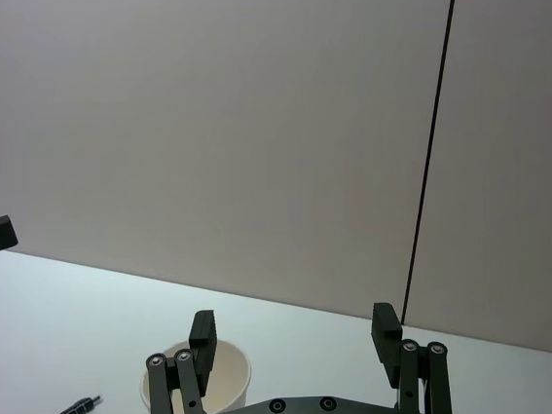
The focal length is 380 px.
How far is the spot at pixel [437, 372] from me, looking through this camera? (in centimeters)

12.9 cm.

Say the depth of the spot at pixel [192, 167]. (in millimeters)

563 mm.

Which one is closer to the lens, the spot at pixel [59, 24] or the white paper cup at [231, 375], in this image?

The white paper cup at [231, 375].

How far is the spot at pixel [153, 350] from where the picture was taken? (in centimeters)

51.2 cm.

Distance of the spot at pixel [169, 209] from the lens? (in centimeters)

60.3 cm.

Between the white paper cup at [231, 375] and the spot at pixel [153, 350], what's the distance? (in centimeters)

20.6 cm.

